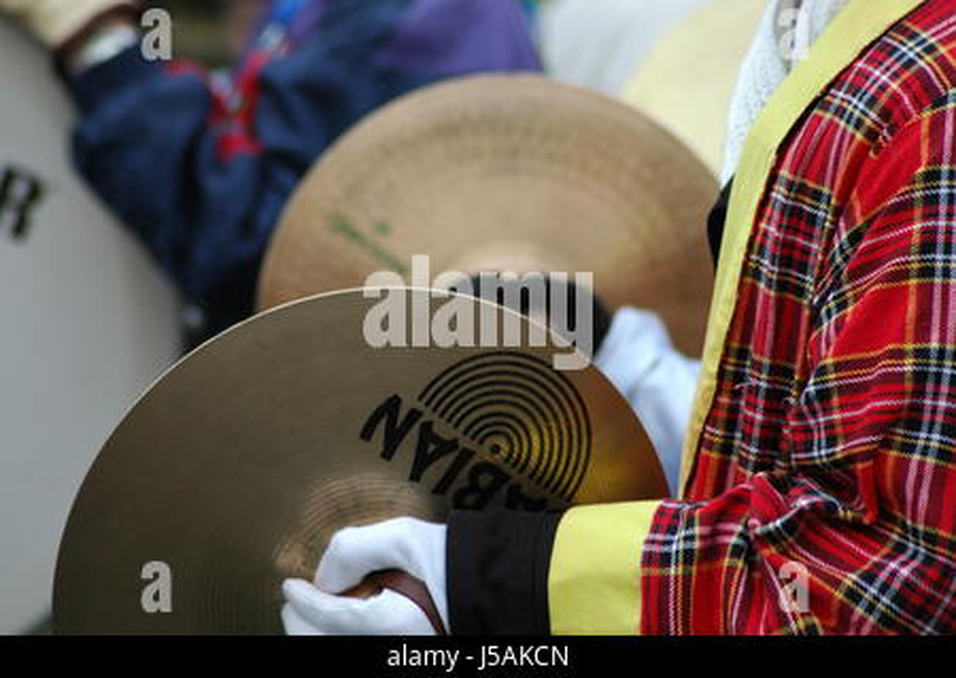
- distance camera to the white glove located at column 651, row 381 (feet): 4.4
